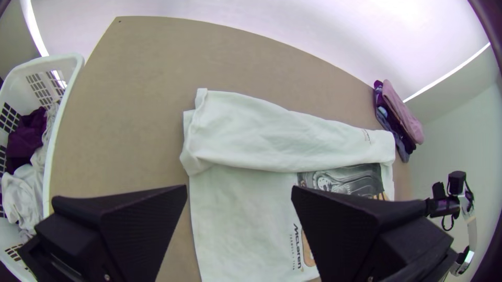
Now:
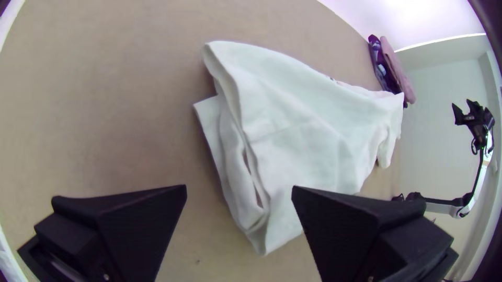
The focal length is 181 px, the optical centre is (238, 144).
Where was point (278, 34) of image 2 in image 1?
[254, 80]
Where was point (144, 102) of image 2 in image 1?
[163, 106]
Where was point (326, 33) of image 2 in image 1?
[308, 79]
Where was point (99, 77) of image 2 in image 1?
[145, 91]
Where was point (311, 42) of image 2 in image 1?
[287, 86]
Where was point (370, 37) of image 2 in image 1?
[375, 83]
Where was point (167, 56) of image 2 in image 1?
[179, 88]
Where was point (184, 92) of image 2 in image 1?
[183, 106]
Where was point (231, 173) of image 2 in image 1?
[188, 138]
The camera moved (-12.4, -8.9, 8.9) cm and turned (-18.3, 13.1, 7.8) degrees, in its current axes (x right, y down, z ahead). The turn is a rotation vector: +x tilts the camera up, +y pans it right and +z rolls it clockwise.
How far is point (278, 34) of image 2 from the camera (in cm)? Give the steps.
In image 1: (254, 80)
Lens distortion: too large to triangulate
Depth ~ 21.1 cm
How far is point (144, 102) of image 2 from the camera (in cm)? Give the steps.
In image 1: (163, 106)
Lens distortion: too large to triangulate
Depth ~ 12.6 cm
